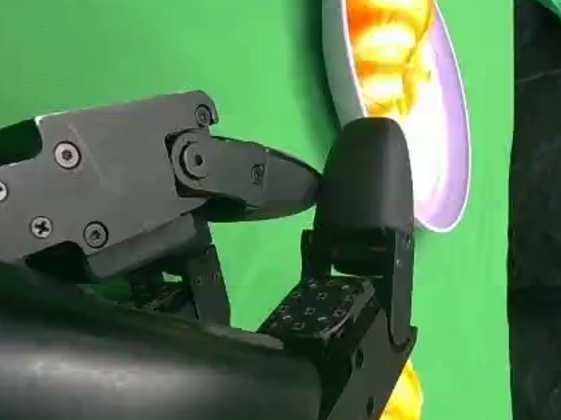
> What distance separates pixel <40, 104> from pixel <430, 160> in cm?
Between pixel <40, 104> and pixel <430, 160>, the distance is 26.8 centimeters.
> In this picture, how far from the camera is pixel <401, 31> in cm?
The distance between the lens and pixel <401, 31> is 28.0 centimeters.
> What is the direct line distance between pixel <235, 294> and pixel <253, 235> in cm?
The estimated distance from pixel <253, 235> to pixel <235, 294> is 2.6 centimeters.
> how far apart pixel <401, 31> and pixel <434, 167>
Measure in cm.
The straight-line distance between pixel <401, 31> and pixel <434, 167> is 11.4 centimeters.
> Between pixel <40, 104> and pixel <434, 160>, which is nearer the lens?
Between pixel <434, 160> and pixel <40, 104>, the one that comes first in depth is pixel <40, 104>.
